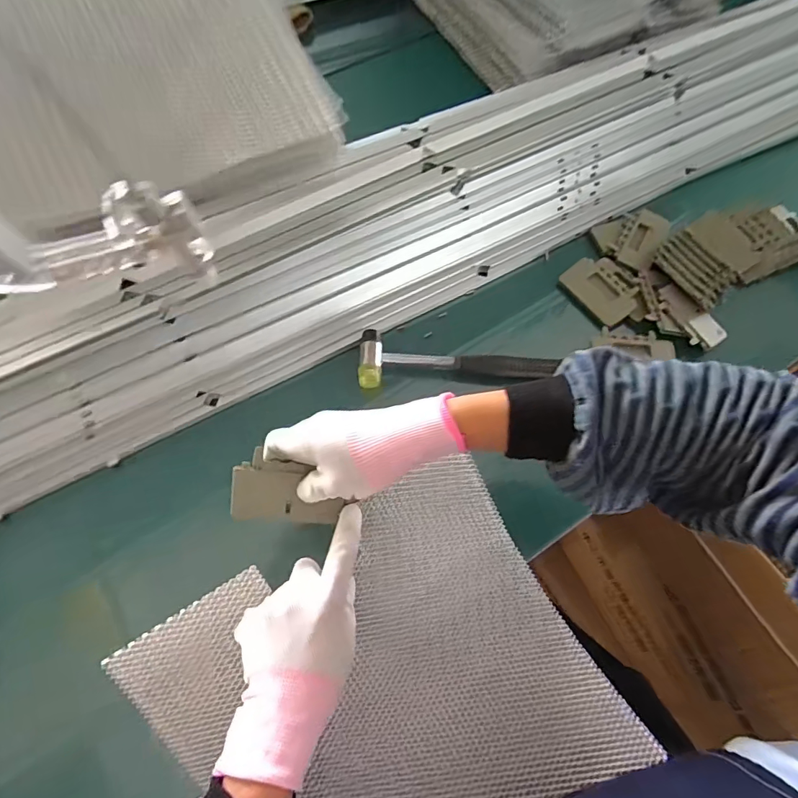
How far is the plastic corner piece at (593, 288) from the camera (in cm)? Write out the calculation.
Edges: (575, 262), (630, 315)
True size ≈ 8.9 cm
Size in pixels = sqrt((630 - 575)^2 + (315 - 262)^2) = 76 px
Focal length ≈ 450 px
Depth = focal length * true size / size in pixels = 450 * 8.9 / 76 = 52.7 cm
